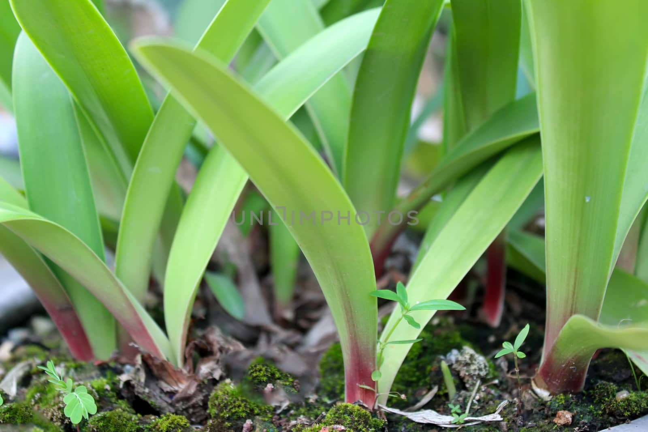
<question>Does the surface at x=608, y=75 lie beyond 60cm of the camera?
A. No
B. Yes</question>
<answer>A</answer>
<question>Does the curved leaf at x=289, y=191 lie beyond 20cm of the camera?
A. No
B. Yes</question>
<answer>B</answer>
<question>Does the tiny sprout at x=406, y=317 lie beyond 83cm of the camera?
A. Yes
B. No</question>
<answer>B</answer>
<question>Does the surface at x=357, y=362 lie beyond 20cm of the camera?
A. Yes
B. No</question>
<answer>A</answer>
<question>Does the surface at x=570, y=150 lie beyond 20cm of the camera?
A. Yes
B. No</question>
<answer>A</answer>
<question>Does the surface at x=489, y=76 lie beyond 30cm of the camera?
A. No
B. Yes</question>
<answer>B</answer>
